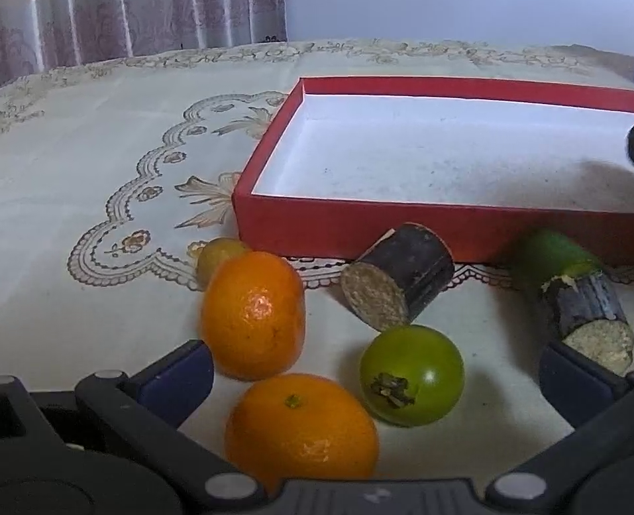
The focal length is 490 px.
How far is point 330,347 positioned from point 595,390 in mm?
111

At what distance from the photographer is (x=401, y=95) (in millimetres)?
359

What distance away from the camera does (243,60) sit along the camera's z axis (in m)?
0.554

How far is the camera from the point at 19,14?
68.1 cm

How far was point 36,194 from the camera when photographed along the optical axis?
314mm

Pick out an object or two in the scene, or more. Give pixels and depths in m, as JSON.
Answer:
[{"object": "cream embroidered cloth", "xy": [26, 176], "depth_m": 0.341}, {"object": "green round fruit", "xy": [412, 383], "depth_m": 0.143}]

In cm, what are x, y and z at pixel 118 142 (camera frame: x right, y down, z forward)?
(-16.4, -9.1, 37.6)

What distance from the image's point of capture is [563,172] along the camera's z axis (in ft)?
0.949

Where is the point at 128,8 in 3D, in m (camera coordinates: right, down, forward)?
(-0.396, -0.490, 0.859)

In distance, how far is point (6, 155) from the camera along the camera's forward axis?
0.380 m

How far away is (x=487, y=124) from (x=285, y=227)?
206 millimetres

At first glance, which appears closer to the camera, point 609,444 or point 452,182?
point 609,444

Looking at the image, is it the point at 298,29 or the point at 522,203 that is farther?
the point at 298,29

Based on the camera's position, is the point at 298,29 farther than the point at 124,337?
Yes

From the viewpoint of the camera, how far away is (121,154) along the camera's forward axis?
13.94 inches

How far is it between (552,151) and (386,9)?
970 mm

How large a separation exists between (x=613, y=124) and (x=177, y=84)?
42.7cm

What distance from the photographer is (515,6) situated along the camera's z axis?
969 millimetres
